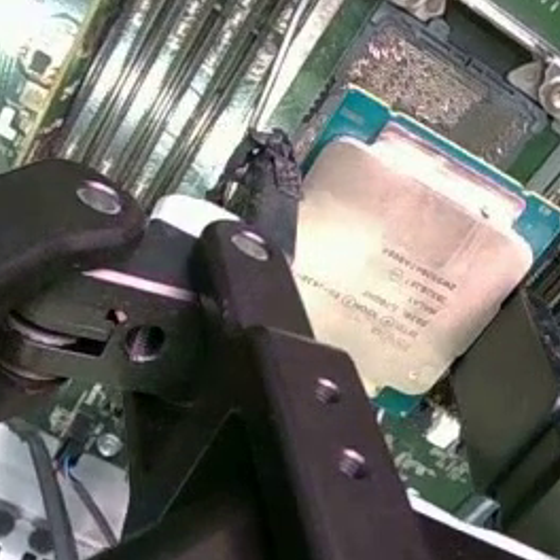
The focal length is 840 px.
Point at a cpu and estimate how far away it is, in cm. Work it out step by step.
Pixel: (414, 272)
Opposite edges: (304, 196), (493, 315)
Span in the image = √((493 − 304)² + (315 − 196)²) = 223 px
True span ≈ 4.0 cm
Distance from the camera = focal length × true span / span in the image = 840 × 4.0 / 223 = 15.1 cm
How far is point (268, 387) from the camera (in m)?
0.084
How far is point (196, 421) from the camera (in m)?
0.097
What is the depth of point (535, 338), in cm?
14.0
